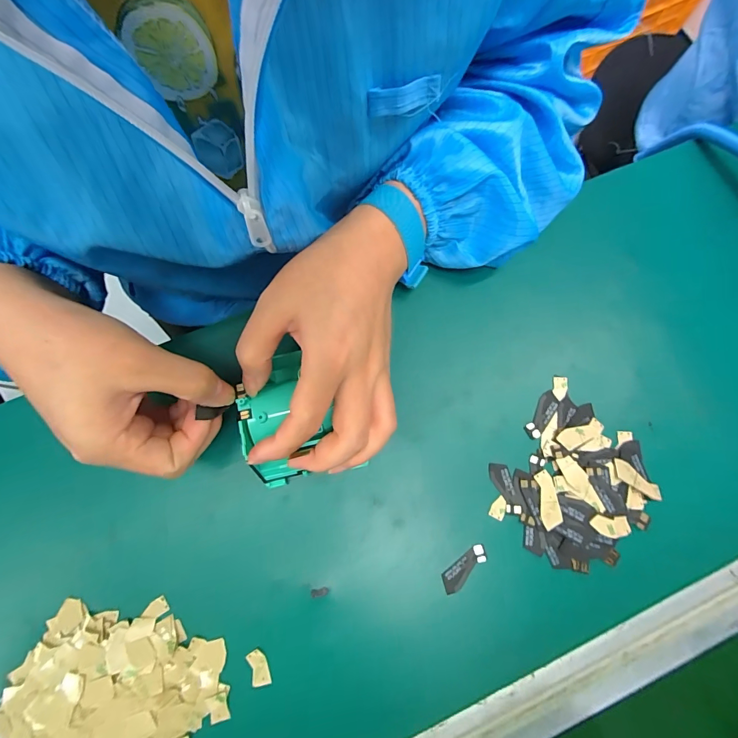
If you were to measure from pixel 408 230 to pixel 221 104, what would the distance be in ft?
0.414

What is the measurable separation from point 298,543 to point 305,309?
0.514 feet

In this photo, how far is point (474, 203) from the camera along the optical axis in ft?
0.818

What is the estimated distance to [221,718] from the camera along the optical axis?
232 mm

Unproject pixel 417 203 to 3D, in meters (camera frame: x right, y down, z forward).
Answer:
(0.031, -0.106, 0.243)

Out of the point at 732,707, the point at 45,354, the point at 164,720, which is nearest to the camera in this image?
the point at 45,354

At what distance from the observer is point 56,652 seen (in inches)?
9.12

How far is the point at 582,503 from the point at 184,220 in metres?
0.304

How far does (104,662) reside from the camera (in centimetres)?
22.9

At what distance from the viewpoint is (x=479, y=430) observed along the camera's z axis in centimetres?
27.0

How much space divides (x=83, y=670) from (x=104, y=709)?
0.026 metres

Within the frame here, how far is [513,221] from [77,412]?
0.274 metres

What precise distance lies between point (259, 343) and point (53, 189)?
0.116m

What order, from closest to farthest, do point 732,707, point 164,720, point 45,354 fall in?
1. point 45,354
2. point 164,720
3. point 732,707

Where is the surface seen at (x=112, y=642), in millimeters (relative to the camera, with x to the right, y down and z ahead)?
(-158, 169, 235)

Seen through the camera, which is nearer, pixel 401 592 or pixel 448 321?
pixel 401 592

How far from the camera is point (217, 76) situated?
184mm

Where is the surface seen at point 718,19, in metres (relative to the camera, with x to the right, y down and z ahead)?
(0.384, -0.384, 0.417)

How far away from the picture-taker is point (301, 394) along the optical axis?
8.21 inches

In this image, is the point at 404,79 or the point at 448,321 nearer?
the point at 404,79

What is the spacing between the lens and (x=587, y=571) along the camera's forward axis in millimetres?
254

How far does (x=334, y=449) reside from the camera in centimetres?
21.8

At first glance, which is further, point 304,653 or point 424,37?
point 304,653
